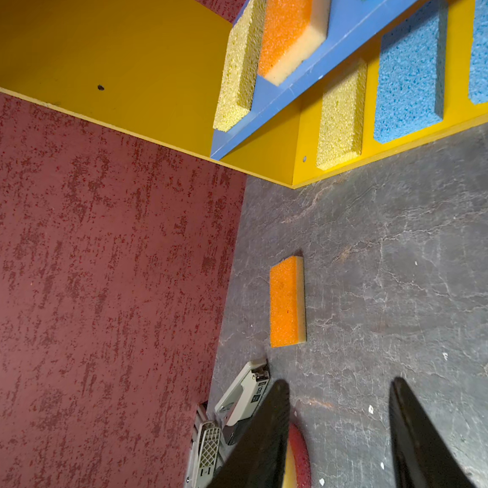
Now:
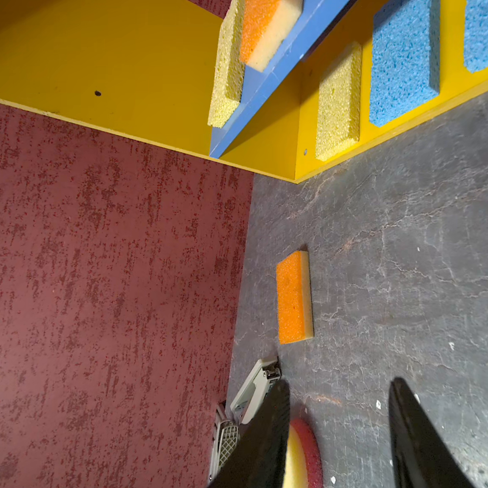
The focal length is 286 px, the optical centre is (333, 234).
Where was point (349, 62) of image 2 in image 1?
[354, 78]
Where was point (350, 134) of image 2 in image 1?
[353, 147]
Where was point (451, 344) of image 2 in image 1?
[444, 355]
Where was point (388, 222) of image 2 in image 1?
[387, 235]
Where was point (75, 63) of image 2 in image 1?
[79, 55]
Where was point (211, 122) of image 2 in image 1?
[216, 126]
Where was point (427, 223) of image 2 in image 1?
[425, 239]
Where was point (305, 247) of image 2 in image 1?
[300, 253]
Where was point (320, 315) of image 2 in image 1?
[314, 321]
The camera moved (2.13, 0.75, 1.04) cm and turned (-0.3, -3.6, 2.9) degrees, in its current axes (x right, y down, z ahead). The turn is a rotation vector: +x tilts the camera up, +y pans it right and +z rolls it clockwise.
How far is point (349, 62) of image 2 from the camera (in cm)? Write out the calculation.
In image 1: (354, 78)
Lens distortion: small, but non-square pixels can throw off triangulation
Depth ≈ 35.1 cm
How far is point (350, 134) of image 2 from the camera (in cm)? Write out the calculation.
In image 1: (353, 147)
Lens distortion: small, but non-square pixels can throw off triangulation
Depth ≈ 33.3 cm
